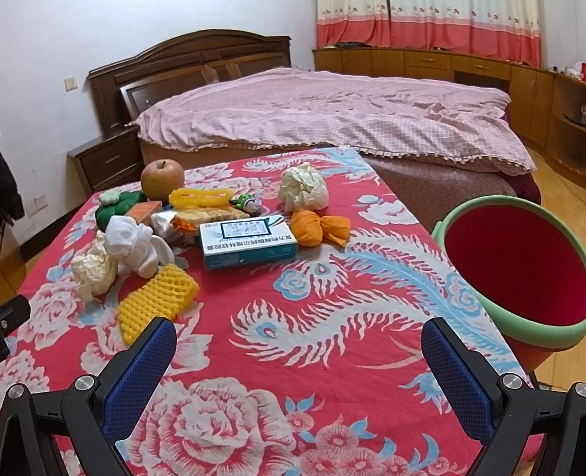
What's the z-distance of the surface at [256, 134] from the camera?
1029 millimeters
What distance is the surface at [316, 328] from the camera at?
217 millimeters
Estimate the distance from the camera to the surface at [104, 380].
65 millimeters
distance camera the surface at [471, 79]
2166 millimeters
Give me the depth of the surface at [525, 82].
1733 millimeters
